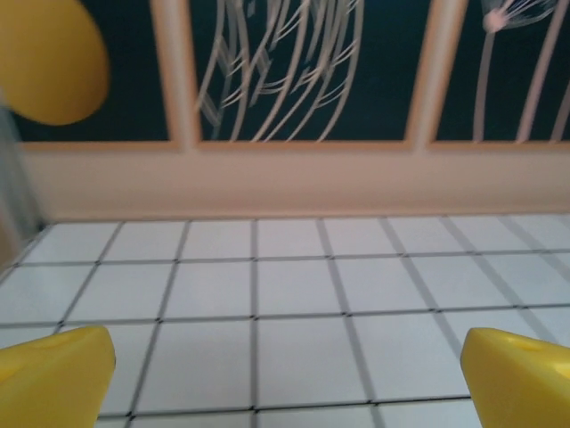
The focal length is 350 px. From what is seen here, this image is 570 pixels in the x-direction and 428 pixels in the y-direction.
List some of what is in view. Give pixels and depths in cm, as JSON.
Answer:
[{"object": "back wall", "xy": [285, 183], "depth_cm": 55.8}]

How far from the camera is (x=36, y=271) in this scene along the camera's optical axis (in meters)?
0.431

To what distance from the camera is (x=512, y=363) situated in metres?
0.073

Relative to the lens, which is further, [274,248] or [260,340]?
[274,248]

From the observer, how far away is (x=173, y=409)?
0.945 feet

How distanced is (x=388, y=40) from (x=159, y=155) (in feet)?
1.176

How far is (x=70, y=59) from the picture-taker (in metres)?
0.451

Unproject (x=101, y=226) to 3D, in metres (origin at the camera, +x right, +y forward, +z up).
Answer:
(-0.272, 0.523, -0.015)

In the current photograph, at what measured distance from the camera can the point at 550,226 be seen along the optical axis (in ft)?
1.789

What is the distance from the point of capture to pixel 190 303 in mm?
391

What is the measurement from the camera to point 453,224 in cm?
54.3

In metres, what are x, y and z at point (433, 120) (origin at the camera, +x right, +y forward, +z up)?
(0.223, 0.520, 0.141)

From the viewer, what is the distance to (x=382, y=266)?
1.489 ft

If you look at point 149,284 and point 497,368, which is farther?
point 149,284

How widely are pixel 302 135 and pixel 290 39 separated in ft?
0.422

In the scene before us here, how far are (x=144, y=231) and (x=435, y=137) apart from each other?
456 mm

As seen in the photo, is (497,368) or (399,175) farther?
(399,175)

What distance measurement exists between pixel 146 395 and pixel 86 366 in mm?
254
